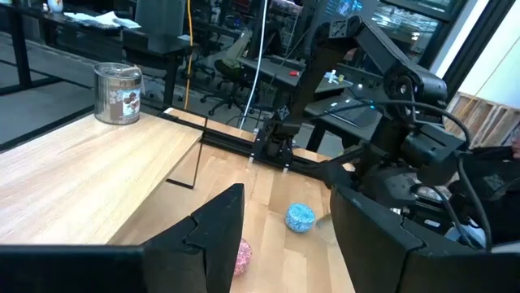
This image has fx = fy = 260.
Jaw opening for the blue patterned holder near x=301, y=218? Round it. Answer in a sentence.
Answer:
Width-wise, the blue patterned holder near x=301, y=218 comes in at 6 cm.
Depth of the blue patterned holder near x=301, y=218 from the viewer? Round it. Answer in a sentence.
Answer:
The photo places the blue patterned holder near x=301, y=218 at a depth of 57 cm.
